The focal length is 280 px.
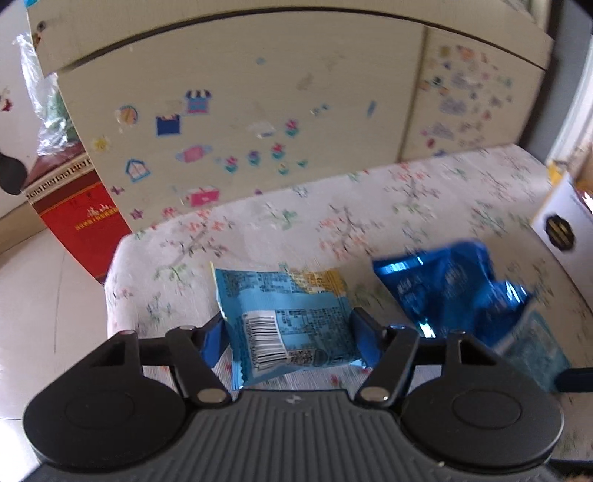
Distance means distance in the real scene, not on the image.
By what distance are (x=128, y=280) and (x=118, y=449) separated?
0.170m

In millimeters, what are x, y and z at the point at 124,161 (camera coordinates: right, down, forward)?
(-119, -62, 162)

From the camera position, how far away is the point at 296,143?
20.4 centimetres

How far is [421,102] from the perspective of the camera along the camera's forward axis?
205 millimetres

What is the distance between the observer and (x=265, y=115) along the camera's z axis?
6.95 inches

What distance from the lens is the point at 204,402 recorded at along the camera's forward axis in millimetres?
57

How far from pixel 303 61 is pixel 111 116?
0.427ft

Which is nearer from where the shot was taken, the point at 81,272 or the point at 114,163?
the point at 114,163

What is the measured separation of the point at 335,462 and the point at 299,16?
0.664ft

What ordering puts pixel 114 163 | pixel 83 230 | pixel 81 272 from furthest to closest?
pixel 81 272 > pixel 83 230 > pixel 114 163

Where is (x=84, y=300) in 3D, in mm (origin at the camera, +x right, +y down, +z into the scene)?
(-453, 112, 467)

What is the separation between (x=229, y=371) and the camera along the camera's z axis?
13.4 cm

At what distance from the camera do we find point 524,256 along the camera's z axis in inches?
7.00

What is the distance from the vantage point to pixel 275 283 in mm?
141

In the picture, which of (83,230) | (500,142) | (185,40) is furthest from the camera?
(83,230)

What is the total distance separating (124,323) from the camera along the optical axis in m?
0.159

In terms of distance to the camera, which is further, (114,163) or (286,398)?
(114,163)

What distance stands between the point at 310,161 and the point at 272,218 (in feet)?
0.190

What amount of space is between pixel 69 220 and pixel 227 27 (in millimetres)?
396

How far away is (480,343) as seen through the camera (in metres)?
0.076

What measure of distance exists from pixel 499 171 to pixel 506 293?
0.233m

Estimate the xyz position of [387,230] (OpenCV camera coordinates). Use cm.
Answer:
(7.3, -1.4, 20.5)

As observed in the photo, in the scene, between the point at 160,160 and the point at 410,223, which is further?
the point at 410,223
